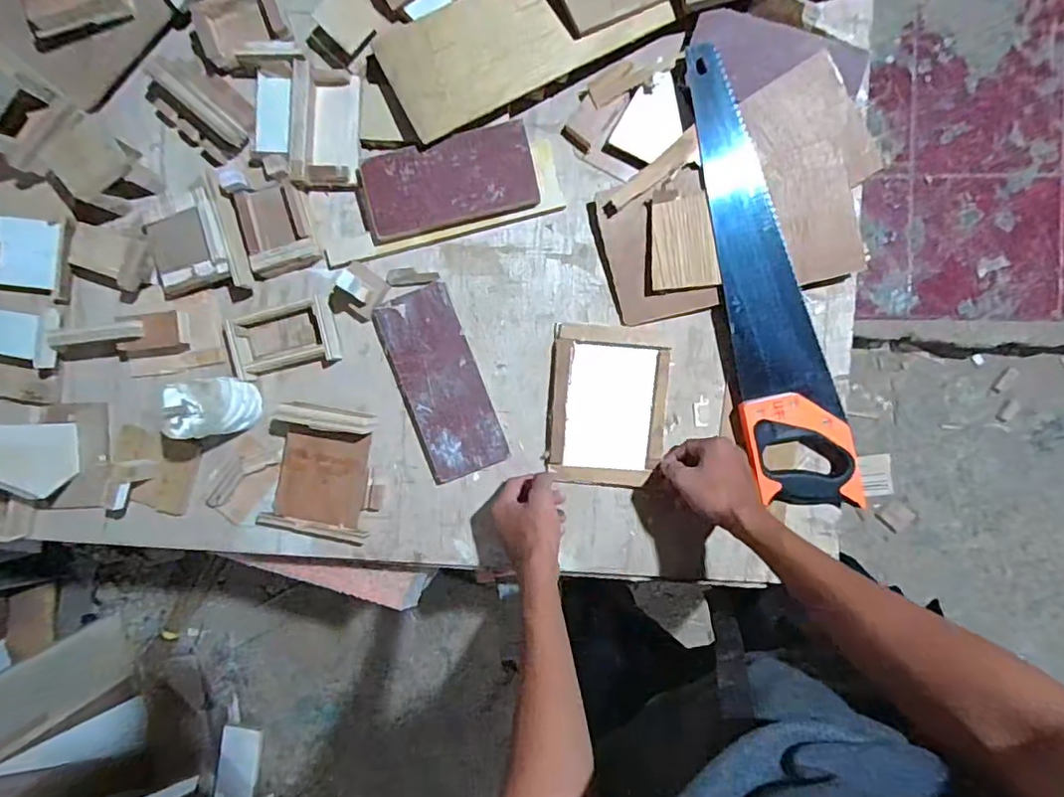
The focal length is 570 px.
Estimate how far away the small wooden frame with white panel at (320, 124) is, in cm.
65.2
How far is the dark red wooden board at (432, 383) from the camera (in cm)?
66.3
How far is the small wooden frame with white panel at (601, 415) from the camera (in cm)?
66.1
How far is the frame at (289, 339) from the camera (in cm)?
66.9
